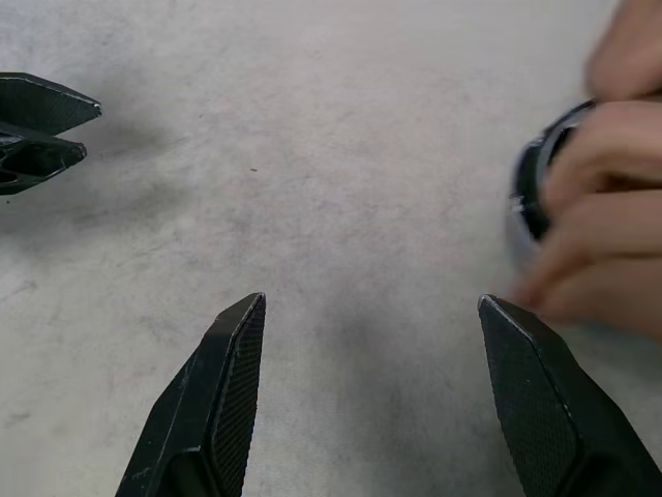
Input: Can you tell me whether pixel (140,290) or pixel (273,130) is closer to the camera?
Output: Pixel (140,290)
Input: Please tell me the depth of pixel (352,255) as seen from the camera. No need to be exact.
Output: 168 mm
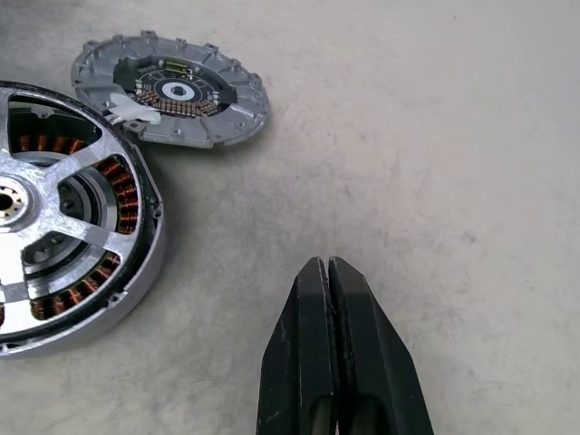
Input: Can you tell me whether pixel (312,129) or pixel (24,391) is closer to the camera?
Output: Pixel (24,391)
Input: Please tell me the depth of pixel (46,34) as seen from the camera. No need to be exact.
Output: 164 mm
